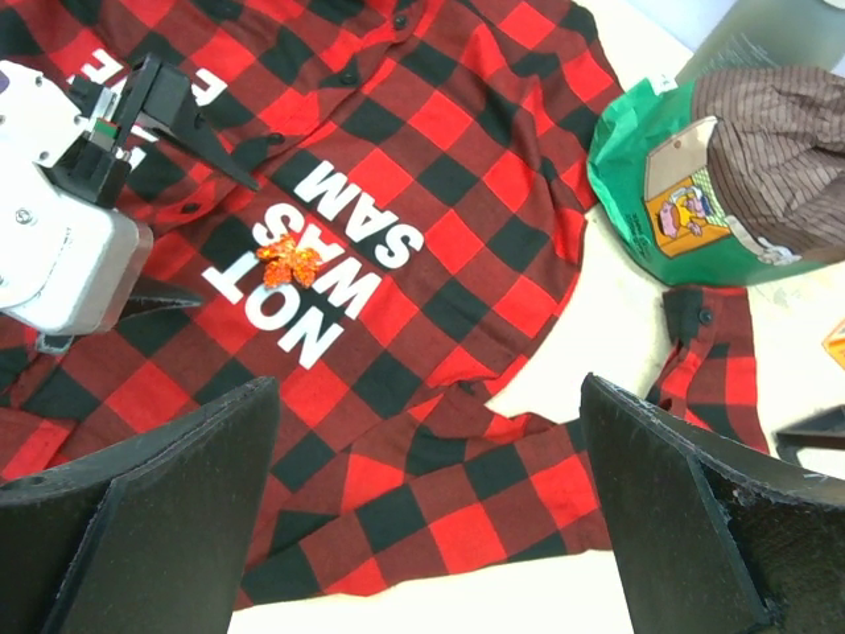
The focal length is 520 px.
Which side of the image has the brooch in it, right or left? left
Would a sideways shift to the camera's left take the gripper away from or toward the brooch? toward
